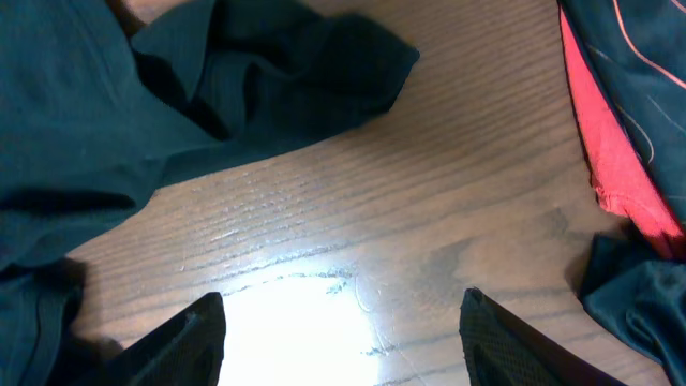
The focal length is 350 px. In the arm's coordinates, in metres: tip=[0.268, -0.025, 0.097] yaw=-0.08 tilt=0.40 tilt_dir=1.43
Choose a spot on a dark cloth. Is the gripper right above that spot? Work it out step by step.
Dark cloth: pixel (632, 294)
Spot straight below the gripper: (336, 244)
Error right in the picture: about 0.167 m
Error up in the picture: about -0.027 m
Picture right, in the arm's axes = (cos(yaw), sin(yaw)) = (cos(-0.08), sin(-0.08)) = (0.997, -0.080)
Picture up, in the arm's axes = (-sin(yaw), cos(yaw)) = (0.080, 0.997)
Move = error right * picture right + error up * picture up = 0.167 * (0.997, -0.080) + (-0.027) * (0.080, 0.997) = (0.164, -0.040) m
Target = tip + move = (0.268, -0.025) + (0.164, -0.040) = (0.432, -0.065) m
Length of the move = sqrt(0.164^2 + (-0.040)^2) = 0.169 m
Lined up (within 0.02 m)? 0.169 >= 0.02, so no
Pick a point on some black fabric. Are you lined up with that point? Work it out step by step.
Black fabric: pixel (646, 97)
Spot straight below the gripper: (336, 244)
Error right in the picture: about 0.162 m
Error up in the picture: about 0.081 m
Picture right, in the arm's axes = (cos(yaw), sin(yaw)) = (cos(-0.08), sin(-0.08)) = (0.997, -0.080)
Picture up, in the arm's axes = (-sin(yaw), cos(yaw)) = (0.080, 0.997)
Move = error right * picture right + error up * picture up = 0.162 * (0.997, -0.080) + 0.081 * (0.080, 0.997) = (0.168, 0.068) m
Target = tip + move = (0.268, -0.025) + (0.168, 0.068) = (0.436, 0.043) m
Length of the move = sqrt(0.168^2 + 0.068^2) = 0.181 m
Lined up (within 0.02 m)? 0.181 >= 0.02, so no
